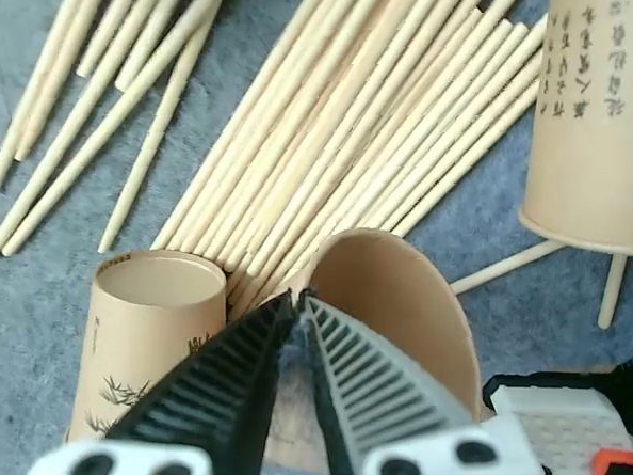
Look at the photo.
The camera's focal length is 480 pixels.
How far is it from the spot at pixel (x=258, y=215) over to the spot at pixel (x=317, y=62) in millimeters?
71
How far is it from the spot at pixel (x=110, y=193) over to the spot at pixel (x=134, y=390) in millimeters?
91
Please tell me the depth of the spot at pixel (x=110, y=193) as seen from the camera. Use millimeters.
223
